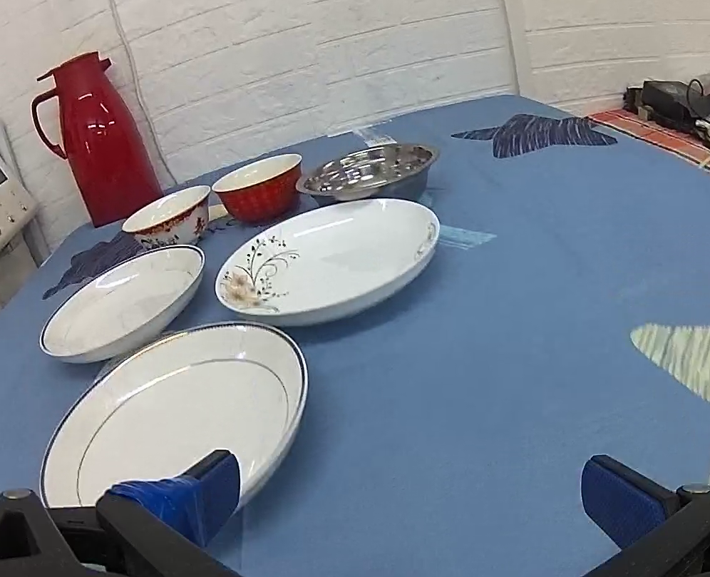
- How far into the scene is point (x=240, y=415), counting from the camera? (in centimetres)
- roughly 29.7 cm
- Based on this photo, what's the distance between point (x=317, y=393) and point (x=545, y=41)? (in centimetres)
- roughly 88.1 cm
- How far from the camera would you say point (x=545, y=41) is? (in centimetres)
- roughly 89.5 cm
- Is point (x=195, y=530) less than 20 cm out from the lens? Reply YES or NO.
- YES
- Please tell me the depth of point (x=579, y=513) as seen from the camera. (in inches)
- roughly 7.7 in
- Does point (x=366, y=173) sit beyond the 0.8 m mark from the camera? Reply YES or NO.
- NO
